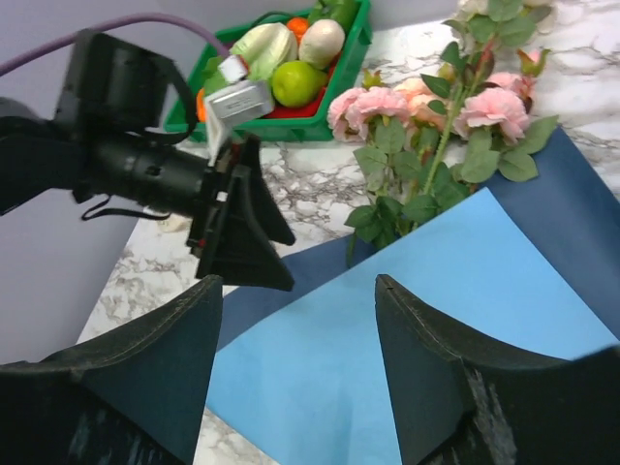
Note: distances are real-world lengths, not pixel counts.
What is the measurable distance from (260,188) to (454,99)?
9.90 inches

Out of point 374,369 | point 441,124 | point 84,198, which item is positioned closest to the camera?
point 84,198

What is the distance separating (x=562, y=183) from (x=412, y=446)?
392 mm

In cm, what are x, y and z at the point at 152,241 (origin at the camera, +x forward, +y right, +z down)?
(69.7, -29.4, 1.3)

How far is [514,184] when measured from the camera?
417 millimetres

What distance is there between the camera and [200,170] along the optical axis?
1.052ft

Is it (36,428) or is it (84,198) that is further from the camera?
(84,198)

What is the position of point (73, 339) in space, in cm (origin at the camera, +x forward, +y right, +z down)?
(70.6, -44.9, 19.7)

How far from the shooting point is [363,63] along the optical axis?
622 millimetres

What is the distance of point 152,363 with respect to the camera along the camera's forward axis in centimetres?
8.5

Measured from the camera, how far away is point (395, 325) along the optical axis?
11.2cm

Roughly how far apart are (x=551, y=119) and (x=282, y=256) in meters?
0.360

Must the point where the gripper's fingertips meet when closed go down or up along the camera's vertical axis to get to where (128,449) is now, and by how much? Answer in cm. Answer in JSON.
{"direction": "down", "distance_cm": 2.3}

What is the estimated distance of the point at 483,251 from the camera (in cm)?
37.2

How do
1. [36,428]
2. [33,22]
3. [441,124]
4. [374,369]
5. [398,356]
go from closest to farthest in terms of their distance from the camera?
[36,428] < [398,356] < [374,369] < [441,124] < [33,22]

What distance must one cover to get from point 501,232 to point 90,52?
38.5cm

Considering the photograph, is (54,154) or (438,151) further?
(438,151)

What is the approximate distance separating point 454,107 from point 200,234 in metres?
0.319

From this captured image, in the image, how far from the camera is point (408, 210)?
0.413 meters

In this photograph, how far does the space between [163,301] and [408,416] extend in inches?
22.99

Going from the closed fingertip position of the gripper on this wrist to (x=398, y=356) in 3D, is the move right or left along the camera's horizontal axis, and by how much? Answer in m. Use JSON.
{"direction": "right", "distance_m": 0.031}

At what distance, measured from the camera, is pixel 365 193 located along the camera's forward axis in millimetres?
511

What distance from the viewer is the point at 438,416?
0.075 meters

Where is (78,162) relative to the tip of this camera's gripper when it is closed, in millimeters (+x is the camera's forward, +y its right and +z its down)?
(130, -167, -73)

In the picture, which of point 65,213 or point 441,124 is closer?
point 441,124

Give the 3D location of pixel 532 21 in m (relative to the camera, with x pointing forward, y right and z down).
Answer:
(0.437, 0.255, -0.247)

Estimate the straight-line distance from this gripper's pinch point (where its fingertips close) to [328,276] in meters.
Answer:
0.337
